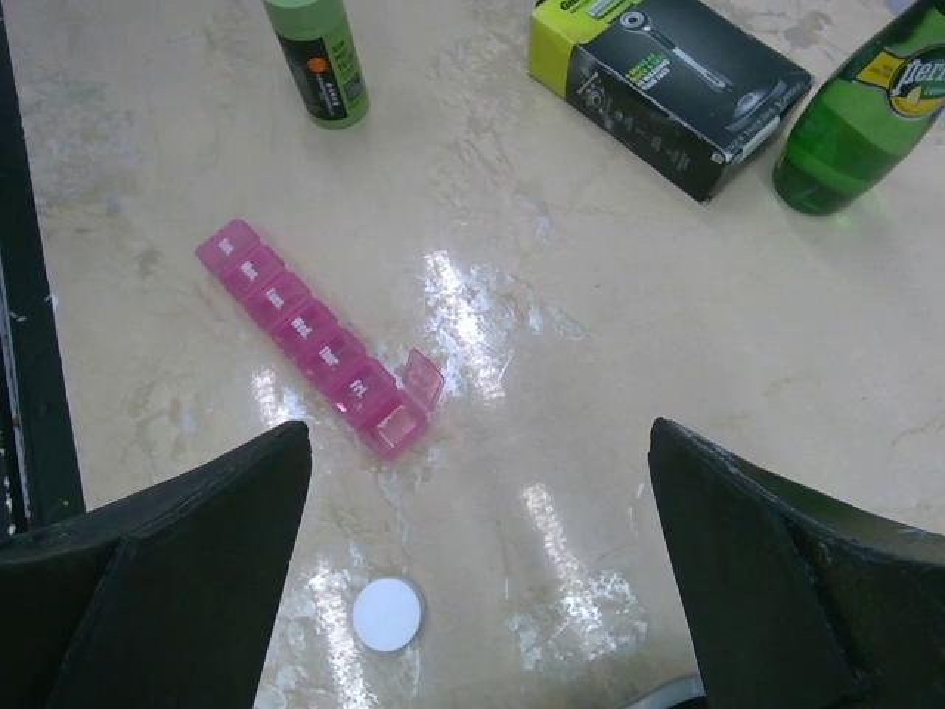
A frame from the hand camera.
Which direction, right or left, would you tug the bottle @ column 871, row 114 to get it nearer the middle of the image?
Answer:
left
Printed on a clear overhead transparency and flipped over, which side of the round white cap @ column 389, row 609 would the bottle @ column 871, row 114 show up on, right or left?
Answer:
left
